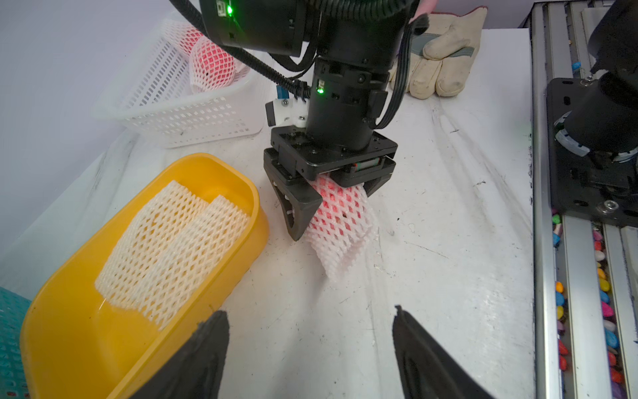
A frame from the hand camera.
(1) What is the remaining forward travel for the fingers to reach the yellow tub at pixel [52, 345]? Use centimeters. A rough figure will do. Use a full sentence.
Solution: The remaining forward travel before the fingers are even with the yellow tub at pixel [52, 345] is 7 centimeters.
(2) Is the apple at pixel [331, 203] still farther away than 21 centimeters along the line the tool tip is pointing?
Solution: No
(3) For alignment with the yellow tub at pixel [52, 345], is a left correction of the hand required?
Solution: Yes
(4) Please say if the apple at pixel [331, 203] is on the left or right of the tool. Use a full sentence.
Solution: Horizontally, the apple at pixel [331, 203] is offset from the gripper to the right.
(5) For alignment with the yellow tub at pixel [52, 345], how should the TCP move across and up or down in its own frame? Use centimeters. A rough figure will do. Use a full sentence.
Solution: The sideways and vertical offset from the gripper's axis to the yellow tub at pixel [52, 345] is 26 centimeters to the left and 13 centimeters down.
